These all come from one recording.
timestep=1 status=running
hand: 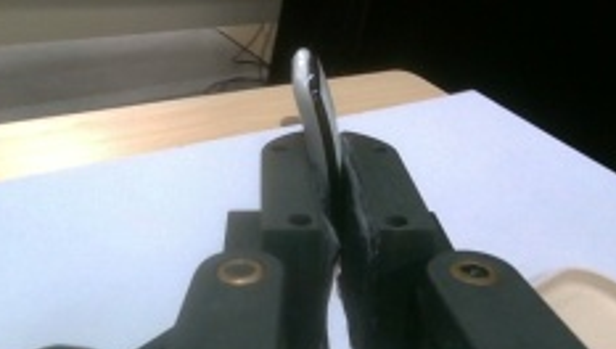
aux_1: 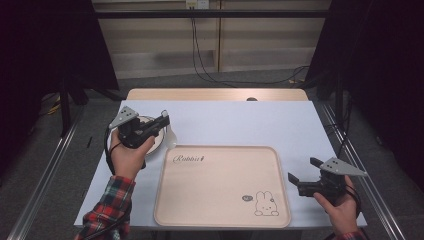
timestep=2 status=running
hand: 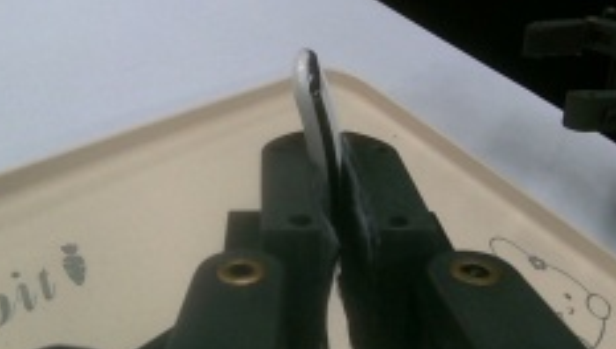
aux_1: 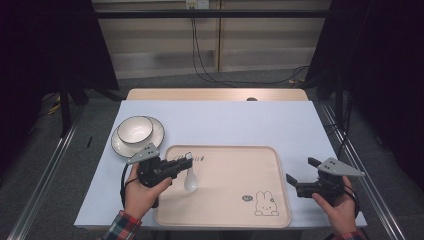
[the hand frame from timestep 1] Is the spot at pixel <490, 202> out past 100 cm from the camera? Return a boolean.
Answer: False
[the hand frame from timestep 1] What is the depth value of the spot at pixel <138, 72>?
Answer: 177.6 cm
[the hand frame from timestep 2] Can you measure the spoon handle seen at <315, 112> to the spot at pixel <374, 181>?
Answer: 1.5 cm
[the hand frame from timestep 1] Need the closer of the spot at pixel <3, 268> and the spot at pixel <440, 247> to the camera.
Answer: The spot at pixel <440, 247>
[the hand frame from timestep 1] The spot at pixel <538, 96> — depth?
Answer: 126.4 cm
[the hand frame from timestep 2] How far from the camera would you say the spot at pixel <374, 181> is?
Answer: 9.2 cm
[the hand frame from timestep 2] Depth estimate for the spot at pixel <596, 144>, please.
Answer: 51.4 cm
